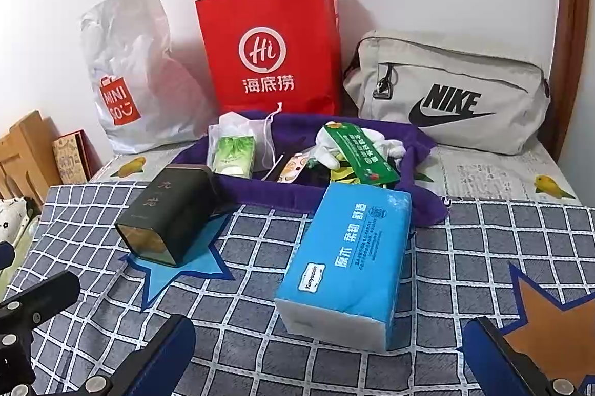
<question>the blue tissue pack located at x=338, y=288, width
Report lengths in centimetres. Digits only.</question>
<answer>8.8</answer>
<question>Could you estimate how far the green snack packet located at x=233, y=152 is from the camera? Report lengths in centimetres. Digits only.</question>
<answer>42.5</answer>
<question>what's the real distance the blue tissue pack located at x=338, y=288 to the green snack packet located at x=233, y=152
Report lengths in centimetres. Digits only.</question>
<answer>28.4</answer>
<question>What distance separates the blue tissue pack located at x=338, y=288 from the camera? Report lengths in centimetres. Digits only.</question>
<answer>23.3</answer>
